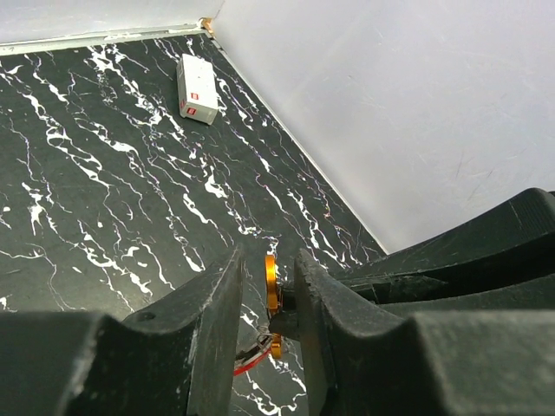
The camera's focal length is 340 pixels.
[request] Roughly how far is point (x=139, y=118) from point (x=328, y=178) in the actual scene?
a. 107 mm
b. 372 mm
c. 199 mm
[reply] b.
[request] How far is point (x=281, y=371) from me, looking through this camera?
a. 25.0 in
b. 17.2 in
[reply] b.
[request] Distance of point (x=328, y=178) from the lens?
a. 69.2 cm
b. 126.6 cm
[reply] a.
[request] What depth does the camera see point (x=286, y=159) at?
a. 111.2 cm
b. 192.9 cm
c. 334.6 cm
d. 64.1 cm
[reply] d.
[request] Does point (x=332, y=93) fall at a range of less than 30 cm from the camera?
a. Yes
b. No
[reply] b.
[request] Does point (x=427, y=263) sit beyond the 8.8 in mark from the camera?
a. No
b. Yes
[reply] a.
